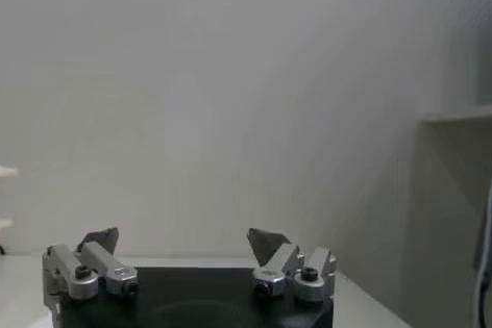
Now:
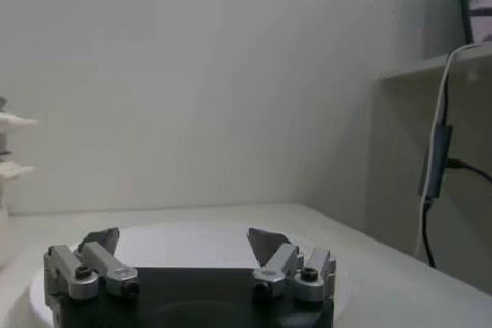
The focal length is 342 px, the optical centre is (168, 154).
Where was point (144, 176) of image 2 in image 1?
[151, 220]
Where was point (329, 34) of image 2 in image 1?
[364, 72]
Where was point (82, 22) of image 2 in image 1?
[93, 55]
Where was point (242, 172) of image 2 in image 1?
[259, 221]
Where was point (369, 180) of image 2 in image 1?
[409, 238]
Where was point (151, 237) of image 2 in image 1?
hidden
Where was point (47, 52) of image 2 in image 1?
[56, 86]
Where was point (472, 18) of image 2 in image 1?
out of view
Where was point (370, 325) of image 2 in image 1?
out of view
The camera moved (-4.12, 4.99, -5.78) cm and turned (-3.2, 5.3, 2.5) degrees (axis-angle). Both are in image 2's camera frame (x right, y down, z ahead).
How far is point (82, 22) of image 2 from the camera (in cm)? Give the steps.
Match in image 1: (93, 55)
Lens distortion: small
With the camera's turn undone = (93, 55) rotated by (3.2, -5.3, -2.5) degrees = (52, 35)
Shift in x = 52 - 82 = -30 px
Pixels from centre = 52 - 168 = -116 px
Depth = (focal length × move right - pixels from centre × move ahead) / shift = (342 × (-4.12) - (-116) × (-5.78)) / (-30) = (-1409.04 - 670.48) / (-30) = -2079.52 / (-30) = 69.3 cm
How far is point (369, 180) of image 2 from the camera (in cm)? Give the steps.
Match in image 1: (409, 238)
Lens distortion: small
With the camera's turn undone = (409, 238) rotated by (3.2, -5.3, -2.5) degrees = (365, 205)
Shift in y = 205 - 180 = 25 px
Pixels from centre = 205 - 154 = 51 px
Depth = (focal length × move down - pixels from centre × move ahead) / shift = (342 × 4.99 - 51 × (-5.78)) / 25 = (1706.58 - (-294.78)) / 25 = 2001.36 / 25 = 80.1 cm
